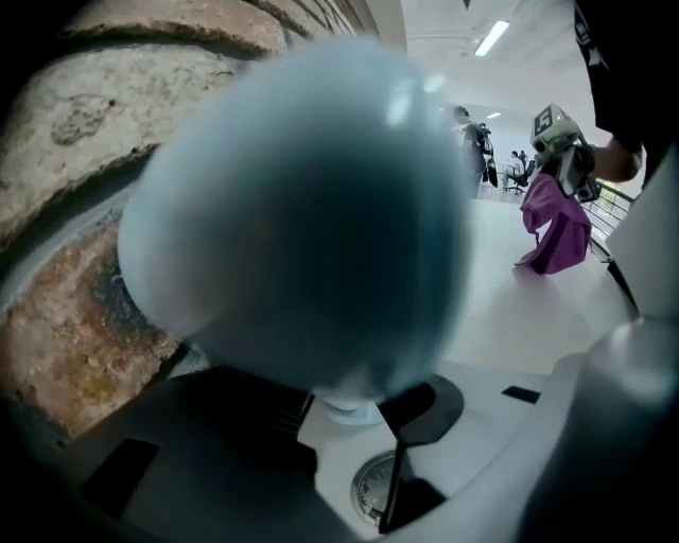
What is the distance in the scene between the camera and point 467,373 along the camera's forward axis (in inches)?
4.26

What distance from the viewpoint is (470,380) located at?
0.340 feet

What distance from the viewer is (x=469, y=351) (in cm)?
12.3

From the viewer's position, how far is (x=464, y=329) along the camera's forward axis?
142 millimetres

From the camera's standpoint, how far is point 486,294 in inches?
6.57

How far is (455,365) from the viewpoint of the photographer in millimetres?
117

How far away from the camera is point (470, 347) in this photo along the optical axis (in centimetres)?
12.6
